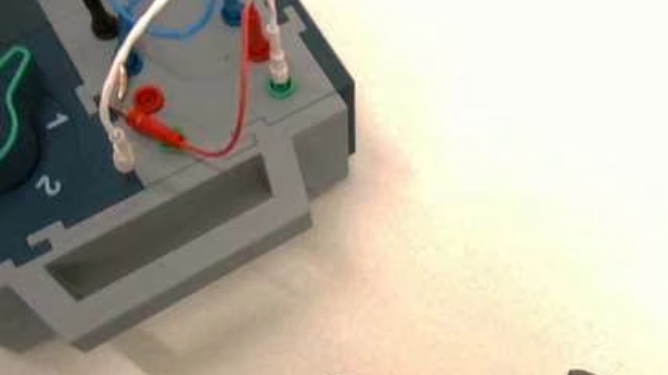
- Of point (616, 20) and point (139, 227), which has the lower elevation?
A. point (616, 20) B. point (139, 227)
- A
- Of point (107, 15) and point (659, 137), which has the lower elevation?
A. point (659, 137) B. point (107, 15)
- A
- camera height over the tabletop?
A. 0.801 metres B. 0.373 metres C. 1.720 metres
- B
